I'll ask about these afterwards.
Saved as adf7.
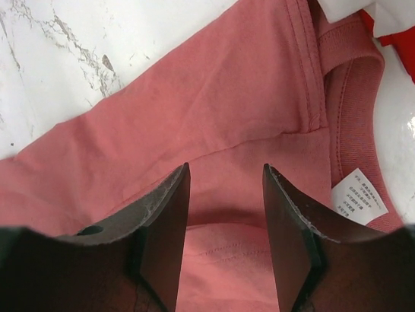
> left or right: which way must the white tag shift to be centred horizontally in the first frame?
left
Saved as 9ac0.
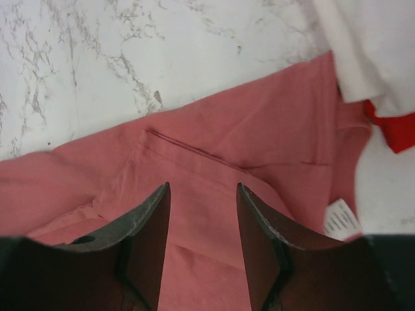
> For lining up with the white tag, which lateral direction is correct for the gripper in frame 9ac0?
right
